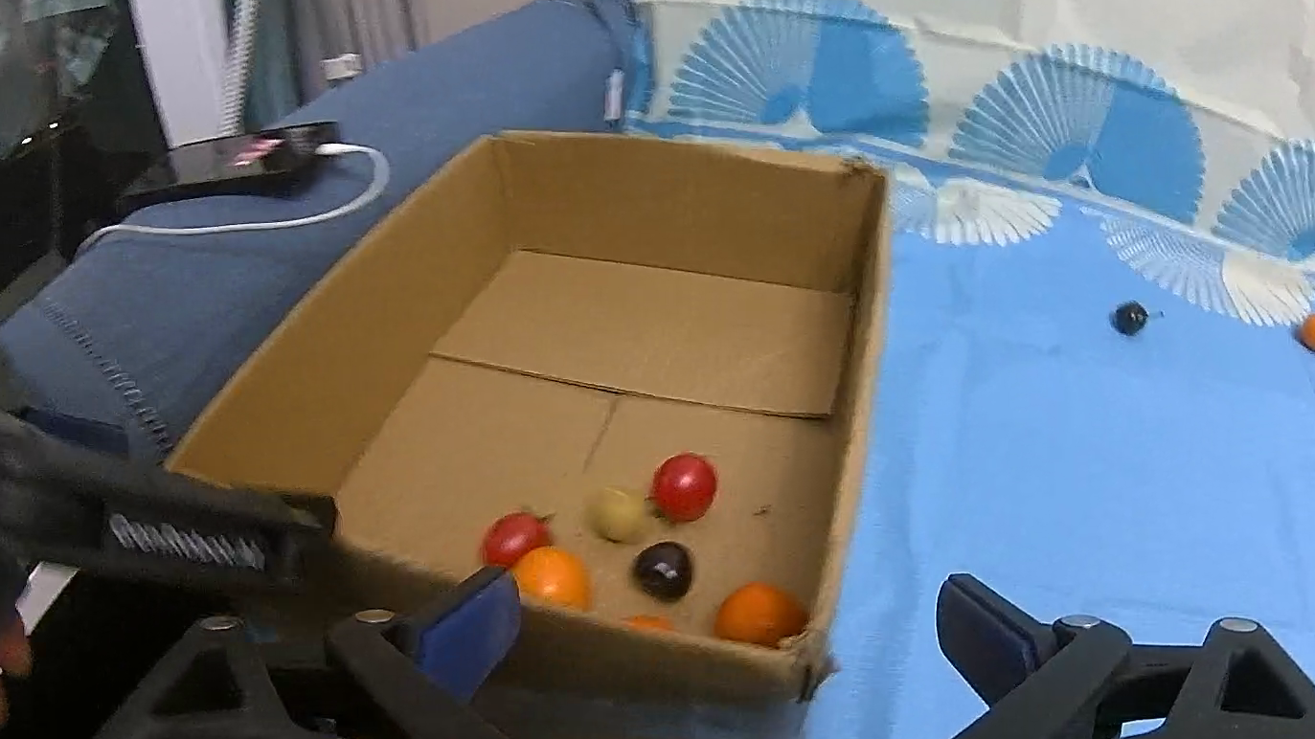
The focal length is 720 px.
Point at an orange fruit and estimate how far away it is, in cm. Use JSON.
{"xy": [546, 574], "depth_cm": 29.2}
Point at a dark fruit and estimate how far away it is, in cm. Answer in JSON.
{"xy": [664, 571], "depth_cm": 31.2}
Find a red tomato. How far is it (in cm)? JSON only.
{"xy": [685, 484], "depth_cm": 34.7}
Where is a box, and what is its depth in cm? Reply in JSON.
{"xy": [573, 311], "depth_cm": 48.2}
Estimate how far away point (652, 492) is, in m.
0.356
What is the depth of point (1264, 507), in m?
0.381
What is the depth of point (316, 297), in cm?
32.9
